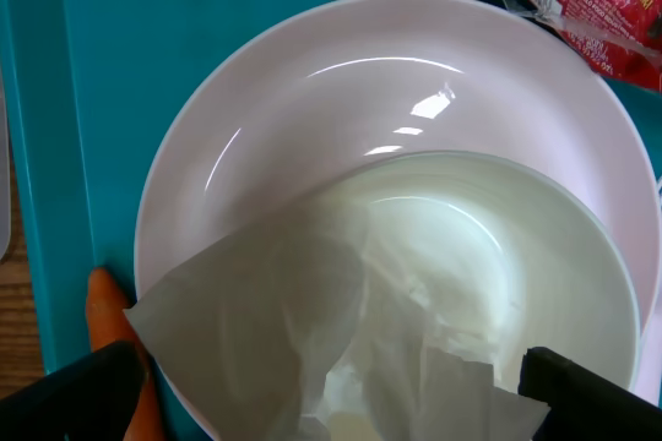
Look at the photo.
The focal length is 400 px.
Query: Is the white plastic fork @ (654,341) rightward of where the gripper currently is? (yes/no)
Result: yes
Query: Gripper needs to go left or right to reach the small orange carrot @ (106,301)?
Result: left
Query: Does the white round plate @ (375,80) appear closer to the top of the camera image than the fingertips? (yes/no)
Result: yes
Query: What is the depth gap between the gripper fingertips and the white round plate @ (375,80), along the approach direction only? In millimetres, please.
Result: ~78 mm
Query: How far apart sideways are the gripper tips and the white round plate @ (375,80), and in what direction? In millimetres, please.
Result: right 16 mm
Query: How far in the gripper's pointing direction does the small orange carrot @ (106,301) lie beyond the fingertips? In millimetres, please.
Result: ~49 mm
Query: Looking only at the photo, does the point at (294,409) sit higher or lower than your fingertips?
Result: lower
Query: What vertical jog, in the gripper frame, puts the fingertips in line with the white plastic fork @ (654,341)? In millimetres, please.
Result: down 41 mm
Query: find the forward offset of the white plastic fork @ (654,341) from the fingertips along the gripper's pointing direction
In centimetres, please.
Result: ~5 cm
